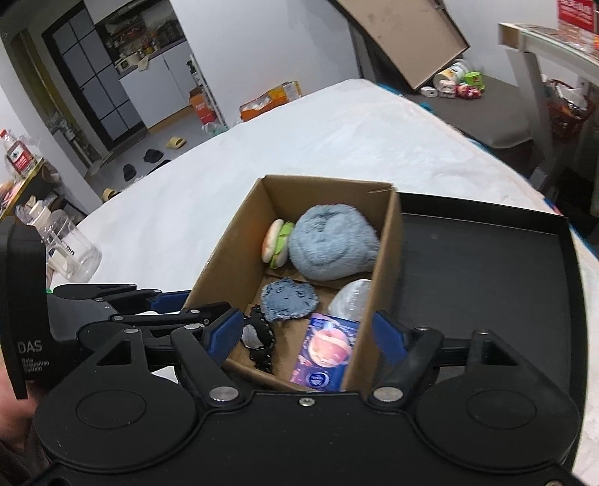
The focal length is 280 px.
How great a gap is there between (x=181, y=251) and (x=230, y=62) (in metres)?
1.313

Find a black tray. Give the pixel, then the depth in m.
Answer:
[486,283], 0.262 m

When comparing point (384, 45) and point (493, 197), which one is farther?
point (384, 45)

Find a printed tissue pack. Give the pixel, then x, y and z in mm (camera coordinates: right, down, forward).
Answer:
(325, 351), at (17, 93, 235)

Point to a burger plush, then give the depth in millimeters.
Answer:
(277, 243), 293 millimeters

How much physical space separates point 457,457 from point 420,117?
569 mm

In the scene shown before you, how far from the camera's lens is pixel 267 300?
0.978 ft

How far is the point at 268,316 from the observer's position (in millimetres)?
282

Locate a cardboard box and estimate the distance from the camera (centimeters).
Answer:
[232,257], 27.7 centimeters

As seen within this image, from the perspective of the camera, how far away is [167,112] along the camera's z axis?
2.252 m

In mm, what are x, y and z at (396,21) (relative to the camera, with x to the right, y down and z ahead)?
(247, -620, 555)

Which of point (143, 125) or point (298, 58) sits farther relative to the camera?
point (143, 125)

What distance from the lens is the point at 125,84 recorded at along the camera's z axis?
73.96 inches

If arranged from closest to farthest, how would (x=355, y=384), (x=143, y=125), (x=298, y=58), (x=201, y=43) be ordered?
(x=355, y=384), (x=201, y=43), (x=298, y=58), (x=143, y=125)

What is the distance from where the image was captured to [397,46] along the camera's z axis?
575 mm

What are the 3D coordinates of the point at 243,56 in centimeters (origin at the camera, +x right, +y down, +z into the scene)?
(-34.7, -103.6, 124.3)

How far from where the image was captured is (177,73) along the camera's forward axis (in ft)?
6.620

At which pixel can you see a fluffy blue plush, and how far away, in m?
(330,246), 0.256 m

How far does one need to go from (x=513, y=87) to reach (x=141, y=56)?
9.557 ft

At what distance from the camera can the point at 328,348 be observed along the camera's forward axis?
0.775ft

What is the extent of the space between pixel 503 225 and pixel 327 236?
9.21 inches

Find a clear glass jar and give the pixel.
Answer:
[71, 254]

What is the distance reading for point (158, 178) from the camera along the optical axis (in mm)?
647
